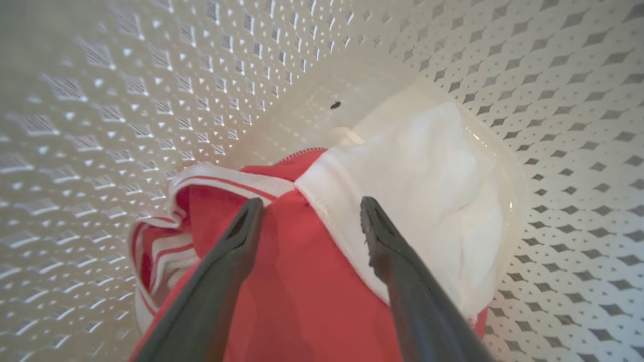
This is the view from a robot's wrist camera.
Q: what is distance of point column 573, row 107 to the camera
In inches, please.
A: 4.5 in
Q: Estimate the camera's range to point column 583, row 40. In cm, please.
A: 9.4 cm
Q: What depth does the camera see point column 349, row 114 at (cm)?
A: 17.9 cm
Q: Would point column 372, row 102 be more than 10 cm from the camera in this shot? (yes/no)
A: yes
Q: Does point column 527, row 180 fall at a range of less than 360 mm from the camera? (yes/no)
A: yes
